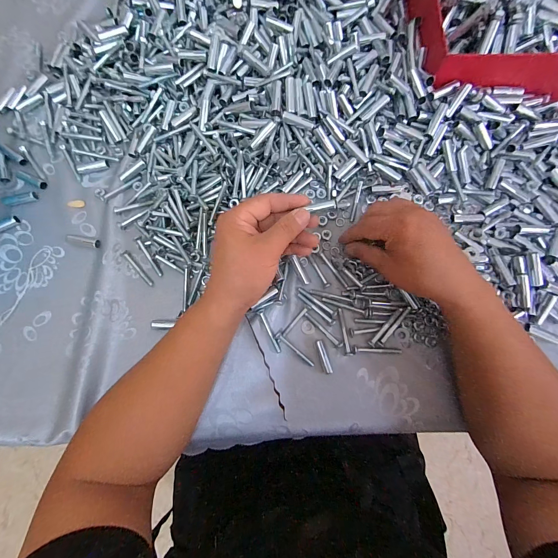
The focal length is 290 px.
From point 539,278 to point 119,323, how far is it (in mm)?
494

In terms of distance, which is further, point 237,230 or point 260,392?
point 260,392

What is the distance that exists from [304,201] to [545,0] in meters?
0.385

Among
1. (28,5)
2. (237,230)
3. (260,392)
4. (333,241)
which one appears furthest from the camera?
(28,5)

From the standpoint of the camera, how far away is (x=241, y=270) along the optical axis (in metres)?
0.259

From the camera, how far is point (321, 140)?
36.4cm

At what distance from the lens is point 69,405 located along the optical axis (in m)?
0.329

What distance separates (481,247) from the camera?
0.353 metres

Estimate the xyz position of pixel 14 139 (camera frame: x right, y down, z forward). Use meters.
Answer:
(-0.360, -0.190, 0.393)

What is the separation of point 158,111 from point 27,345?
33.8 centimetres

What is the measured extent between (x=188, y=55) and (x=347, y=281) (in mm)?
360

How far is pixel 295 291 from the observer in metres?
0.355

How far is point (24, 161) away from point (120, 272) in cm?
20.9

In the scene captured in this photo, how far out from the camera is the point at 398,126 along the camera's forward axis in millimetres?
374

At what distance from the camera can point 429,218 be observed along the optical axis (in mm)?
292

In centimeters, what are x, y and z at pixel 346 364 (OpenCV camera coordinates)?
(8.0, 10.1, 34.1)

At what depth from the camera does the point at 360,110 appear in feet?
1.196

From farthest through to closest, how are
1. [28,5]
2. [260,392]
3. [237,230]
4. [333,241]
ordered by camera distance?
[28,5] → [333,241] → [260,392] → [237,230]

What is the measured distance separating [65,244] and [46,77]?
0.251m

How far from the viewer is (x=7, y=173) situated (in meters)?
0.384

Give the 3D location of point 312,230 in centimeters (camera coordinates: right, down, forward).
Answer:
(4.3, -6.2, 36.5)

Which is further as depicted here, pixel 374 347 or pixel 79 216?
pixel 79 216
